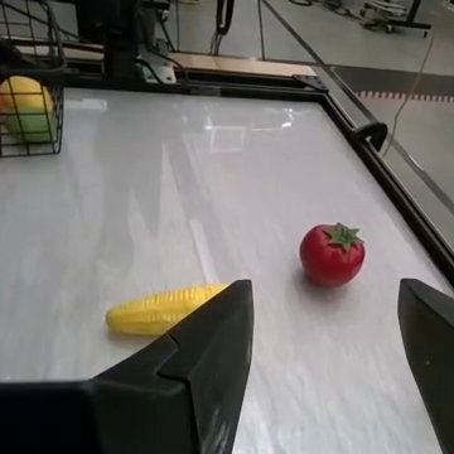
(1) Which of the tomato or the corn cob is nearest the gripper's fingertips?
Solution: The corn cob
